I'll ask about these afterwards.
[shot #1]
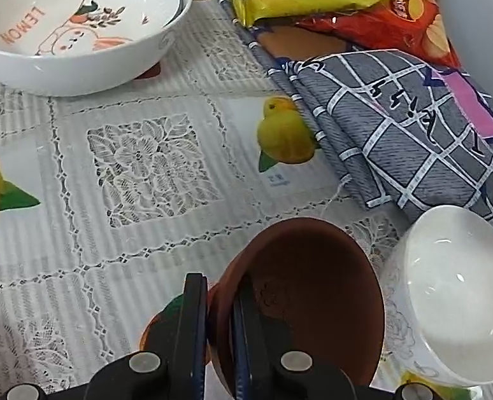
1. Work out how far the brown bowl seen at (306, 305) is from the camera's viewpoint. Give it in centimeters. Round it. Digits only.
13
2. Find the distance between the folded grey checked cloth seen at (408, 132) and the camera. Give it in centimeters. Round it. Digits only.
27
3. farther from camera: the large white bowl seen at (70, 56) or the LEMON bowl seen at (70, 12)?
LEMON bowl
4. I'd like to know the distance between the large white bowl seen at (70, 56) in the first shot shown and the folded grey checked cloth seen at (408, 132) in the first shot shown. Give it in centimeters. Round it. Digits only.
23
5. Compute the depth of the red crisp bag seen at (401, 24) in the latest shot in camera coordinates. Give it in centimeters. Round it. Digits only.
38
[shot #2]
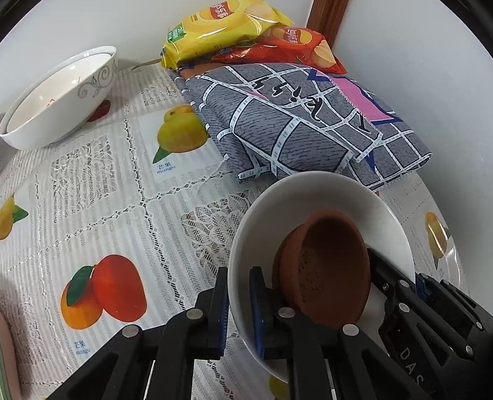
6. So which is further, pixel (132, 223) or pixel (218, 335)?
pixel (132, 223)
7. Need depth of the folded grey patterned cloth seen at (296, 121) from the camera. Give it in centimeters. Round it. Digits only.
13
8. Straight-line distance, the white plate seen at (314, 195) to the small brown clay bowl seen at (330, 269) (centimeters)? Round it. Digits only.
5
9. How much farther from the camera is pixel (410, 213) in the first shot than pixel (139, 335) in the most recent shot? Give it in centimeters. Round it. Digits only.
22
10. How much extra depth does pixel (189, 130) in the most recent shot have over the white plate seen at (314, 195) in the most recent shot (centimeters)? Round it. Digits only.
8
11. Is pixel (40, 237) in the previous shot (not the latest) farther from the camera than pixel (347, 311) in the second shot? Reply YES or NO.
YES
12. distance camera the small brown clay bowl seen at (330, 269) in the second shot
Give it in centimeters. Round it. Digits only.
12
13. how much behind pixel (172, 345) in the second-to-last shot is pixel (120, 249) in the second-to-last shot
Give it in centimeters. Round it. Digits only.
15
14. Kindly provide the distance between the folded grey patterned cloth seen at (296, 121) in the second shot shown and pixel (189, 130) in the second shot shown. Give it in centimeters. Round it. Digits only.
11
